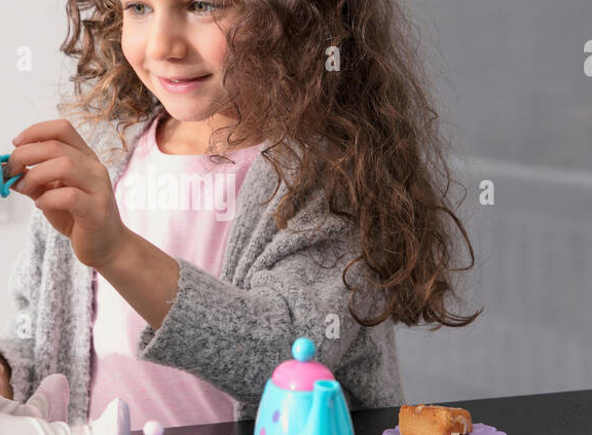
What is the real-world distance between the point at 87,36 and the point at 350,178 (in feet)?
1.66

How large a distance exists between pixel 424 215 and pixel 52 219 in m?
0.47

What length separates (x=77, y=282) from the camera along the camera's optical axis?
1.57 m

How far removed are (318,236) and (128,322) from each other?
0.30 metres

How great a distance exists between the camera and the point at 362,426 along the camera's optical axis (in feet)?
4.31

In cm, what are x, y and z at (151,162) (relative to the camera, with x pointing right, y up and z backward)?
(-18, 7, -161)

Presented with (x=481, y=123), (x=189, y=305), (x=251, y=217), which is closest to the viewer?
(x=189, y=305)

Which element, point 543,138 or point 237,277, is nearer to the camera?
point 237,277

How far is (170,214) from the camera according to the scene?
1.59 m

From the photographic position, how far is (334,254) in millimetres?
1401

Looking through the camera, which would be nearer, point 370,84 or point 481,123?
point 370,84

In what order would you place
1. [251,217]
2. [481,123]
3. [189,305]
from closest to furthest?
[189,305] < [251,217] < [481,123]

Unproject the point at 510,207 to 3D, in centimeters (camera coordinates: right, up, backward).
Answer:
(48, 2, -294)

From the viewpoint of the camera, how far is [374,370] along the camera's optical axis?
1464mm

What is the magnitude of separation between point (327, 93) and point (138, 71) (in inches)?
8.6

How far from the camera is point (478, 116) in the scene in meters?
2.86

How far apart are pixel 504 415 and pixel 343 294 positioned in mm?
211

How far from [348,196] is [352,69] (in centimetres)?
17

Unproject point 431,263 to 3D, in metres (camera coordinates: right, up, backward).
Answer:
(0.15, -0.05, -1.45)

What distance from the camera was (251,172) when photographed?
1.48 metres

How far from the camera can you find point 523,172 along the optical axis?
2941mm

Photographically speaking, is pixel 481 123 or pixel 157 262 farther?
pixel 481 123

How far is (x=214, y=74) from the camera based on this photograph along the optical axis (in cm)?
141
